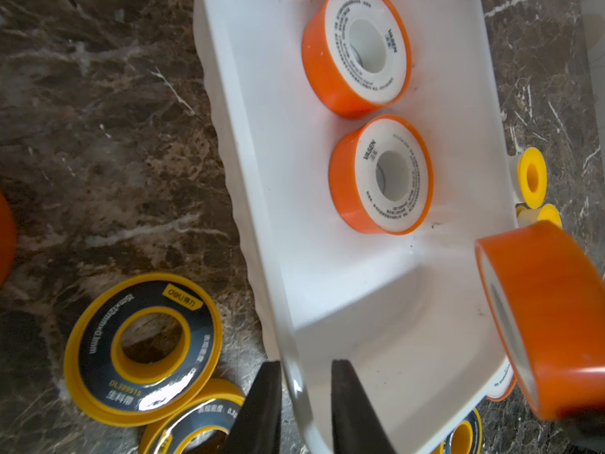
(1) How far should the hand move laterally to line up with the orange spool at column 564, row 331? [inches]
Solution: Right 3.3 inches
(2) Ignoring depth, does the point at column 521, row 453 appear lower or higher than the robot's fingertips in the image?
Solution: Lower
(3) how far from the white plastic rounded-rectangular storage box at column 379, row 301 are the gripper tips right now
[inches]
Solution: About 4.3 inches
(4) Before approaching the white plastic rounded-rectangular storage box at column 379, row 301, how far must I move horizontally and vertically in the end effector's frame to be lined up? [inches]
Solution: Right 2.1 inches / down 1.8 inches
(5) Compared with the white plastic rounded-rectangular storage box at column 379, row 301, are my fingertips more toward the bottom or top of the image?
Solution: Bottom
